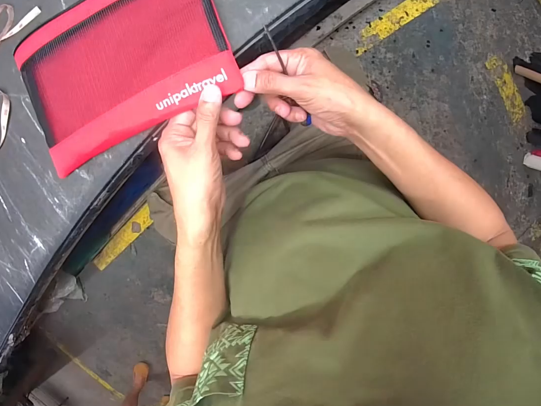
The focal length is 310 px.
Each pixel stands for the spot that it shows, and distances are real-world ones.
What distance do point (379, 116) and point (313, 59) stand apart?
0.280 ft

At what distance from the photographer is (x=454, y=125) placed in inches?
44.41

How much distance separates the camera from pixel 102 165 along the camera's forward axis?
0.325 m

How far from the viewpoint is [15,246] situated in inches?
14.59

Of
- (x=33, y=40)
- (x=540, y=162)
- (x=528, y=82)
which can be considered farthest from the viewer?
(x=540, y=162)

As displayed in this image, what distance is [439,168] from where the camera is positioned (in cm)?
28.7

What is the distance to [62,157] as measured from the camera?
0.301 metres

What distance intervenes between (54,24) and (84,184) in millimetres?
204

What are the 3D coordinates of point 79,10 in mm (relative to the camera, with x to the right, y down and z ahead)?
(-200, -206, 227)

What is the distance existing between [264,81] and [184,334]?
0.295m

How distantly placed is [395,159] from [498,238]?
15.7cm

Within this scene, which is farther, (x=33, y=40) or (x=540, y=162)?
(x=540, y=162)

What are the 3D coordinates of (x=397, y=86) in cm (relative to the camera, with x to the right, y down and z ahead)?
(51.3, -47.0, 108.7)

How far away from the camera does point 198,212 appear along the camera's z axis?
286 millimetres

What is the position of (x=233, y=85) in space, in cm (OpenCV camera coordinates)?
(-3.4, -11.1, 27.1)

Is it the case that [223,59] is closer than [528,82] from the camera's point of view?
Yes

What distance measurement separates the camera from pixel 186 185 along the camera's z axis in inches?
11.02

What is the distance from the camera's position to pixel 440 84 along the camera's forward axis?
3.499 feet

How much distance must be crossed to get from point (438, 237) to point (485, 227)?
100 millimetres

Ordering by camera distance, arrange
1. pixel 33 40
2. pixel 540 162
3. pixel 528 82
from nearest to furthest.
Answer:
pixel 33 40, pixel 528 82, pixel 540 162

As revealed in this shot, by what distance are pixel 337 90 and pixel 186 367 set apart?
0.365 metres

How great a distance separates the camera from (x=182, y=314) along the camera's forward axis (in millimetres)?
327
